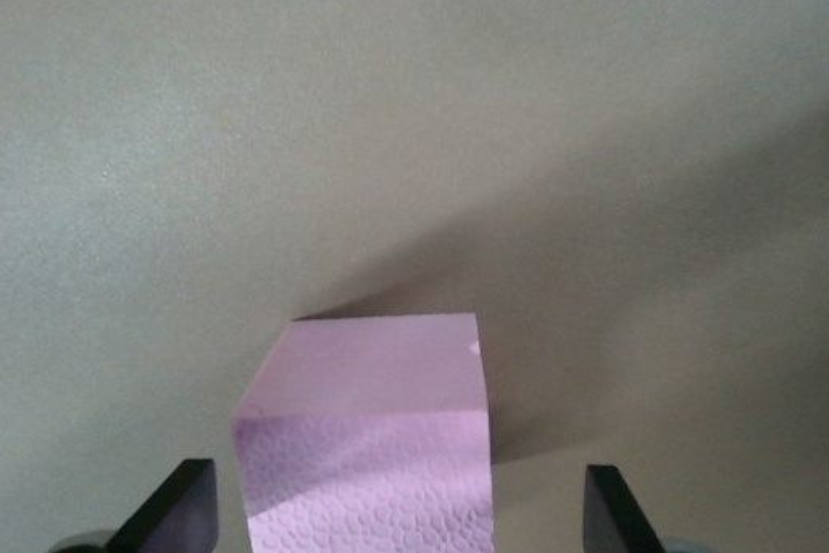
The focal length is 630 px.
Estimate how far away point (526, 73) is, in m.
0.17
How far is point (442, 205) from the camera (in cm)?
18.7
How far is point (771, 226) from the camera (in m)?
0.19
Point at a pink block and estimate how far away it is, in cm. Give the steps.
Position in the image: (362, 421)
Edges: (242, 474), (489, 463)
Span in pixels = √((489 - 242)² + (474 - 463)²) = 247 px
True span ≈ 5.7 cm
Depth = focal length · true span / span in pixels = 630 · 5.7 / 247 = 14.5 cm
